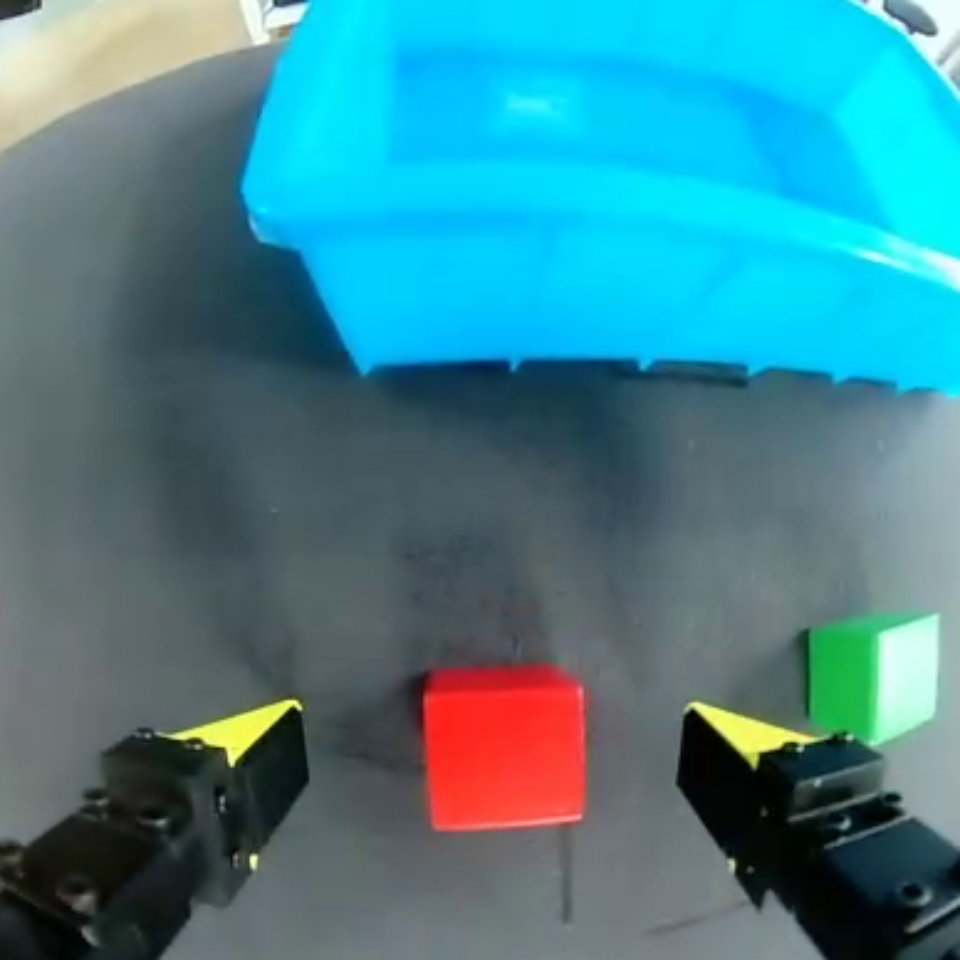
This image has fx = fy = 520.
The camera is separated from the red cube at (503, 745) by 9.1 centimeters.
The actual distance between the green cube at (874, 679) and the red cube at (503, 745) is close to 9.1 centimeters.
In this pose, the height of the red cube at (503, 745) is 2.8 centimeters.
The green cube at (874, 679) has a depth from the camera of 9.7 centimeters.
